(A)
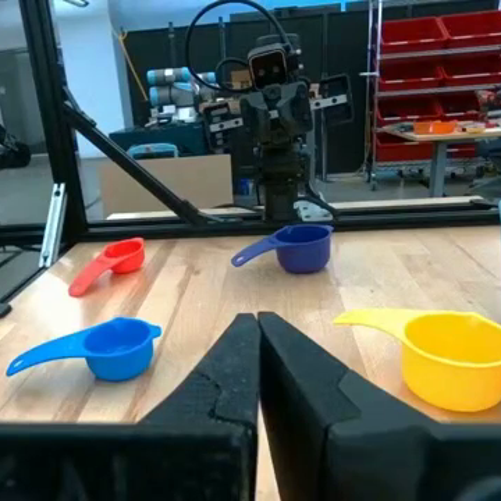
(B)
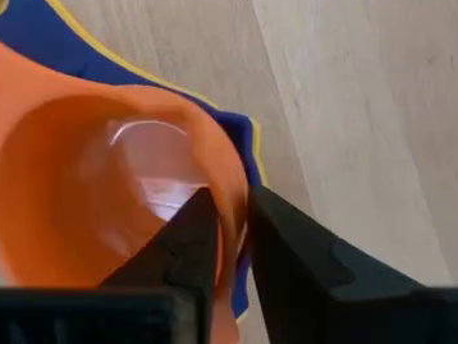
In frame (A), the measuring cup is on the right.
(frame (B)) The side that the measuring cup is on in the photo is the left.
